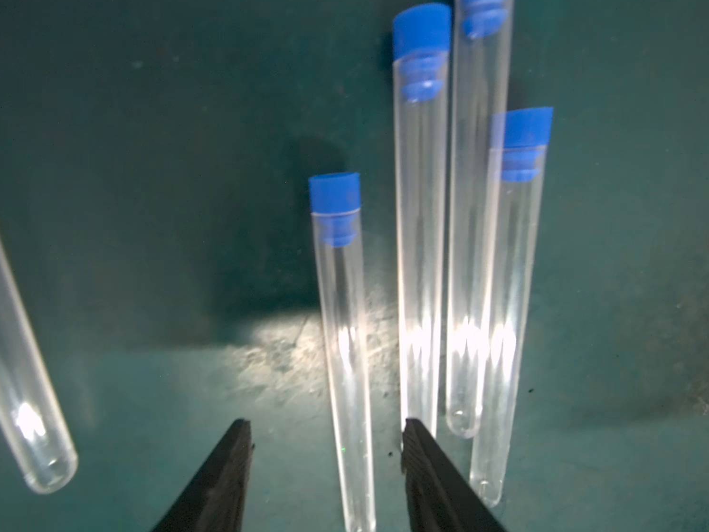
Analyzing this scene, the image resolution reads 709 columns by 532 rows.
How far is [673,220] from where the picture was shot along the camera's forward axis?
0.447ft

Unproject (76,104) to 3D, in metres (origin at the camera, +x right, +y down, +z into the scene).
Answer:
(-0.076, -0.041, 0.080)

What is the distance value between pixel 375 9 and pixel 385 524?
0.19 metres

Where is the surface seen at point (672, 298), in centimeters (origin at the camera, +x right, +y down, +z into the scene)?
(13.5, 1.3, 14.8)

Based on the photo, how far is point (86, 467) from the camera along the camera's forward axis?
0.11 meters

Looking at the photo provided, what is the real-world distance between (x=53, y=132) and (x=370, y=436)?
144 mm

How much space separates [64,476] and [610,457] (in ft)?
0.80

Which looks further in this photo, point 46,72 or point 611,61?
point 611,61

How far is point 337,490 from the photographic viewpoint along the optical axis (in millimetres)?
139

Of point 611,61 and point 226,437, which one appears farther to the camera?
point 611,61

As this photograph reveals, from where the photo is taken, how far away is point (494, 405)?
0.14 meters

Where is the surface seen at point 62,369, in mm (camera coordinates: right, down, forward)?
(-98, 32, 98)

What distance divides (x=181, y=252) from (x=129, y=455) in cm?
7.8

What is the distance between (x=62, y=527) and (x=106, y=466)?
0.03 metres

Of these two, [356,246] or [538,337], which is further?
[538,337]

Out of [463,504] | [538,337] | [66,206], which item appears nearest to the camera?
[463,504]

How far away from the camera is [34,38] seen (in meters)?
0.07

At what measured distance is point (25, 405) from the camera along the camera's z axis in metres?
0.10

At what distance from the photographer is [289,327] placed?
11.2 centimetres

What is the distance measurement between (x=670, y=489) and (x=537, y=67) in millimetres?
224

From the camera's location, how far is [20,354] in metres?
0.09

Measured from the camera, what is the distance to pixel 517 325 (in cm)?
13.4

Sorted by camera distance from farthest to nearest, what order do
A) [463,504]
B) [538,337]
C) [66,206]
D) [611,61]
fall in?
[538,337], [611,61], [66,206], [463,504]
